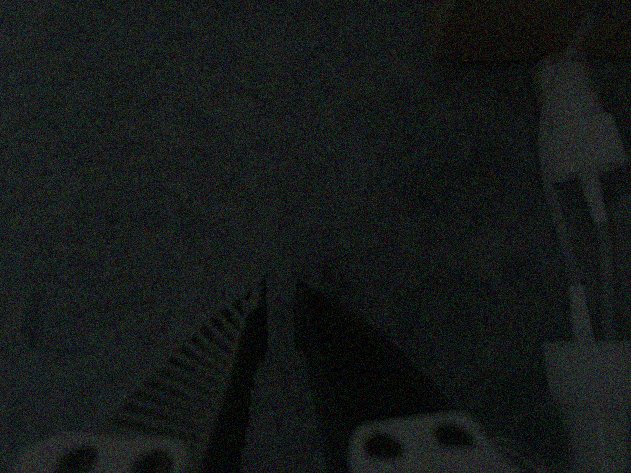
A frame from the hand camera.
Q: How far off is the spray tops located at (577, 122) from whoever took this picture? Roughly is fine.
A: 158 mm
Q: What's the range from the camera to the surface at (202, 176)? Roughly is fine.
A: 188 mm
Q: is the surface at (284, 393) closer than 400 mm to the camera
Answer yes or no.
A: Yes
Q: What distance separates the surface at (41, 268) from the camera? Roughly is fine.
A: 185 mm
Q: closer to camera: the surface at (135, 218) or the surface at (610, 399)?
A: The surface at (610, 399)
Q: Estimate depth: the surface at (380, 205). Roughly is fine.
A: 181 mm
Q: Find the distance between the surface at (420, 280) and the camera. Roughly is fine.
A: 174 mm
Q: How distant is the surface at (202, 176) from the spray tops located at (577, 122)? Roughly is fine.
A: 144 mm
